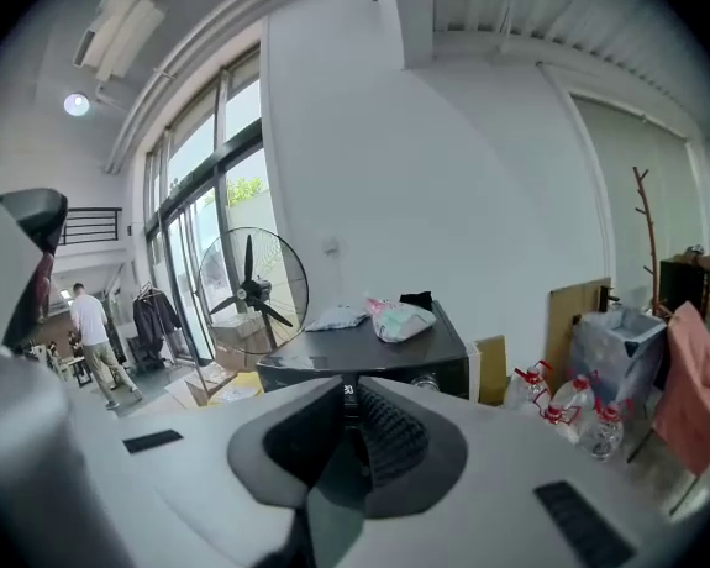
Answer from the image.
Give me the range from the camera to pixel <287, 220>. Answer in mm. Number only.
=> 1341
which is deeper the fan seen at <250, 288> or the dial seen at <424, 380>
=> fan
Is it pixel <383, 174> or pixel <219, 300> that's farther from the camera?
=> pixel <219, 300>
